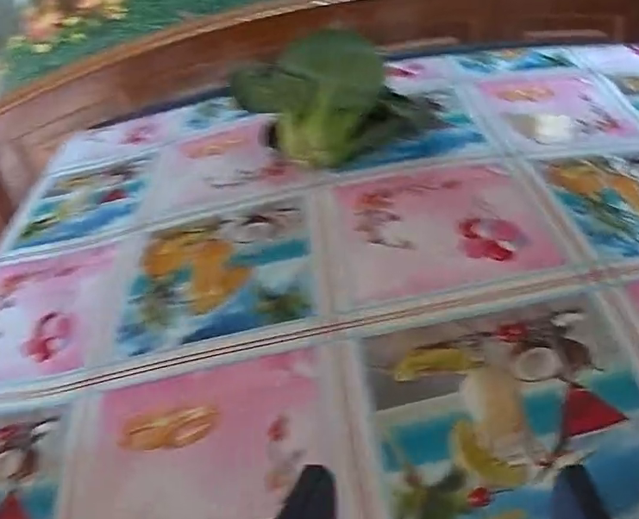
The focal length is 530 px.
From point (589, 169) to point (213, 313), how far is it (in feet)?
0.914

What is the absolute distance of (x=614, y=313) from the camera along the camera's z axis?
24.1 centimetres

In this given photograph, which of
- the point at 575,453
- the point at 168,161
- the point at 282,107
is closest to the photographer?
the point at 575,453

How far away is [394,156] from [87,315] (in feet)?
0.819

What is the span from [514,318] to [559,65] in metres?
0.377

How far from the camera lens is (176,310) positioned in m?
0.310

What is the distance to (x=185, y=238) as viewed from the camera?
0.370 metres

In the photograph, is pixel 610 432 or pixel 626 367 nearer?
pixel 610 432

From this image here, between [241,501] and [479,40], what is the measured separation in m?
1.251

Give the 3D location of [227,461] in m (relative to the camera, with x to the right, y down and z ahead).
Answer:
(-0.044, 0.088, 0.223)

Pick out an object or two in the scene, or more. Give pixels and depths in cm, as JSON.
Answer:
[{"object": "tablecloth", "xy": [241, 435], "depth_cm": 23.3}]

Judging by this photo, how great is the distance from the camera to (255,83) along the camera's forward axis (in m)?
0.385

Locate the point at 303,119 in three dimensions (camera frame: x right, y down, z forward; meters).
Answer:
(-0.014, -0.103, 0.385)

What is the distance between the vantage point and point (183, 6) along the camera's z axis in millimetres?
1142

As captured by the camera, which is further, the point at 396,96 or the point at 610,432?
the point at 396,96

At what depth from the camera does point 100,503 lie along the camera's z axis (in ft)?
0.715

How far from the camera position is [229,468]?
0.723 ft

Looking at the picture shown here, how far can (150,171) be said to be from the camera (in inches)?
18.59
